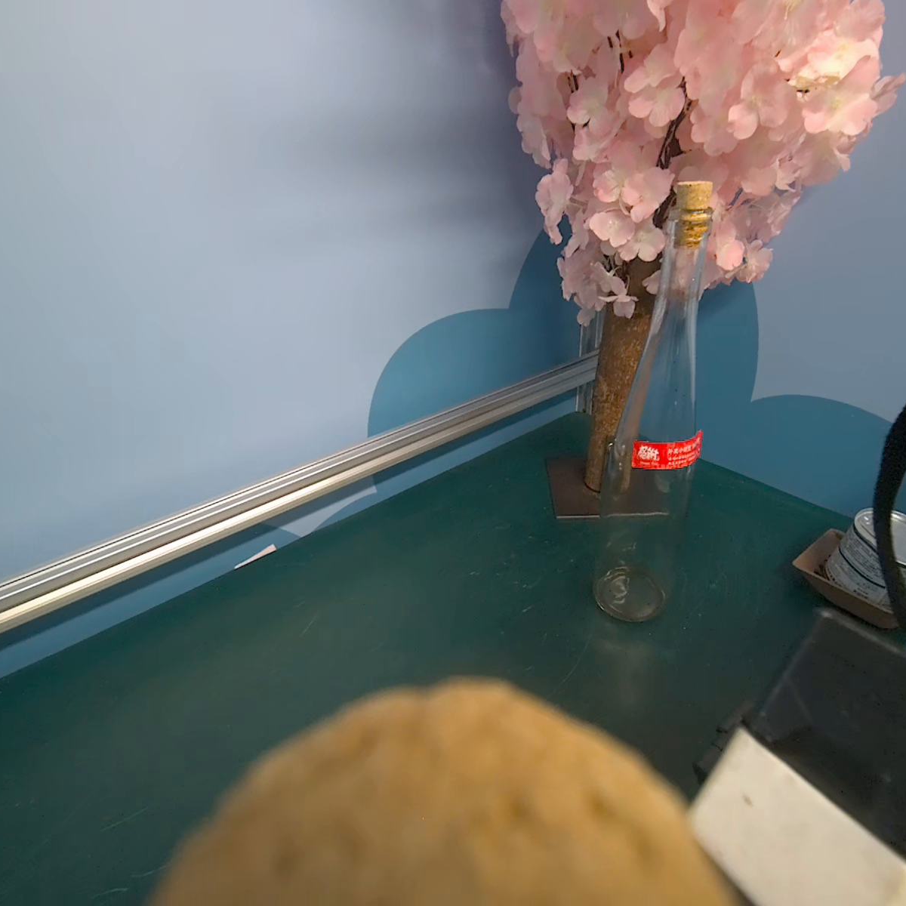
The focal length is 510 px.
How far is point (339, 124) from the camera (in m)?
0.485
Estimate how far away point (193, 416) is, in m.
0.501
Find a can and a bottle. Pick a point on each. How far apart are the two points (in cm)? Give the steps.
Can: at (853, 568), depth: about 48.3 cm
Bottle: at (657, 439), depth: about 39.6 cm
Offset in the image plane: about 24.1 cm
Depth offset = 48.3 - 39.6 = 8.7 cm
Total distance = sqrt(offset in the image plane^2 + depth offset^2) = sqrt(24.1^2 + 8.7^2) = 25.6 cm
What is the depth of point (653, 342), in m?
0.376
